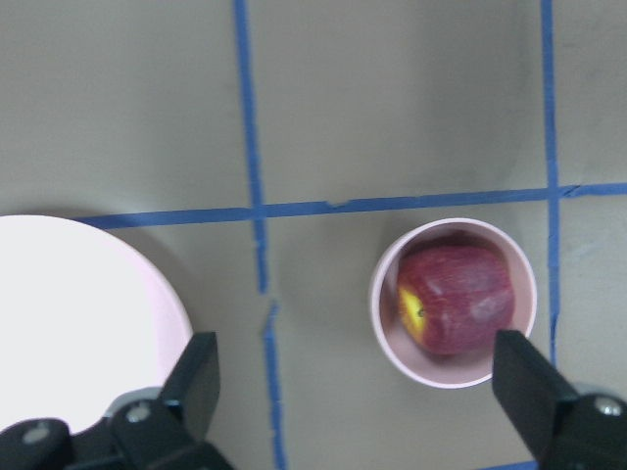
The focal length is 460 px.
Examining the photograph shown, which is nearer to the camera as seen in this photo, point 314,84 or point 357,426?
point 314,84

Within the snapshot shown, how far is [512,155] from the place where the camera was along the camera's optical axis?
372 mm

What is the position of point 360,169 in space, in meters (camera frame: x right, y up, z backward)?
(0.030, 0.049, -0.354)

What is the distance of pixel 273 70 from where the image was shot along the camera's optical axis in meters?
0.338

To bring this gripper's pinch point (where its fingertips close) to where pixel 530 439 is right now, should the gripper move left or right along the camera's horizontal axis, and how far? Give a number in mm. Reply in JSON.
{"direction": "right", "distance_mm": 43}

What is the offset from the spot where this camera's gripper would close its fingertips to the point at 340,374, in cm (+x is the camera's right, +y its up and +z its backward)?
(0.4, -7.4, -20.7)

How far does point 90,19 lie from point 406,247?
0.272m

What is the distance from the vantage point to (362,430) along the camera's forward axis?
37.4 centimetres

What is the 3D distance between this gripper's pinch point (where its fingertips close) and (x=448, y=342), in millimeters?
167

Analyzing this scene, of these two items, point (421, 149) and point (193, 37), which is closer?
point (193, 37)

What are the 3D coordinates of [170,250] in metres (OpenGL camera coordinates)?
(-0.111, -0.013, -0.338)

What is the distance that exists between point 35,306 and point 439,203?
0.310 meters

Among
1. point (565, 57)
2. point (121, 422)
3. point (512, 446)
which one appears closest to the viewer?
point (121, 422)

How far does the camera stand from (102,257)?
0.319m

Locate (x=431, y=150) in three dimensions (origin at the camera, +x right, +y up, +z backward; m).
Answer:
(0.087, 0.065, -0.361)

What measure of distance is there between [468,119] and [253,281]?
0.211 meters

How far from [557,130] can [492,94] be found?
0.065 m

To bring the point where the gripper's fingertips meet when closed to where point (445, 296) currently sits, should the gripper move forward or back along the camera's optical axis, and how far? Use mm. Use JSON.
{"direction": "forward", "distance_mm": 141}

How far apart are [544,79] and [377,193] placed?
0.165 m

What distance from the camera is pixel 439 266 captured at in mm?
305

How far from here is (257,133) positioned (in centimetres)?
34.0

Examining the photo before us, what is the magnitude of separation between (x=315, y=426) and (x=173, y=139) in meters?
0.248

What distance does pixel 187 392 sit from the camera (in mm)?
115

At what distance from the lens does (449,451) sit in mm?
387

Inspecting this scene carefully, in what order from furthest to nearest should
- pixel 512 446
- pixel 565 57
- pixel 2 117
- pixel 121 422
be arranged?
1. pixel 512 446
2. pixel 565 57
3. pixel 2 117
4. pixel 121 422

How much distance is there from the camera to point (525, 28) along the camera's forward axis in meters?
0.363
